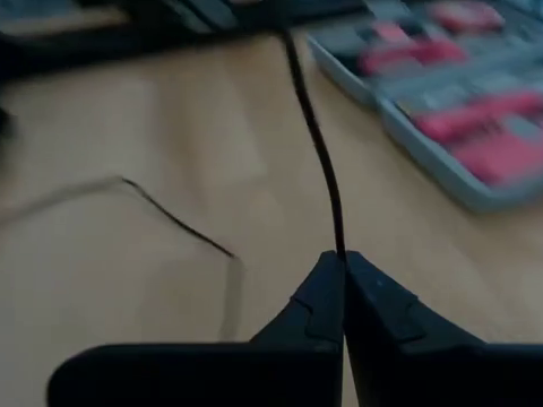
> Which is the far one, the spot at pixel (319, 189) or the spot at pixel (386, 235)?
The spot at pixel (319, 189).
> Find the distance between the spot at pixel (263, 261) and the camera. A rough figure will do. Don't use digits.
Two hundred six millimetres.
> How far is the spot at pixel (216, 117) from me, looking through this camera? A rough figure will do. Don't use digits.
Three hundred thirteen millimetres.
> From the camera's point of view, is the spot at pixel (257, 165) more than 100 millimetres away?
Yes.
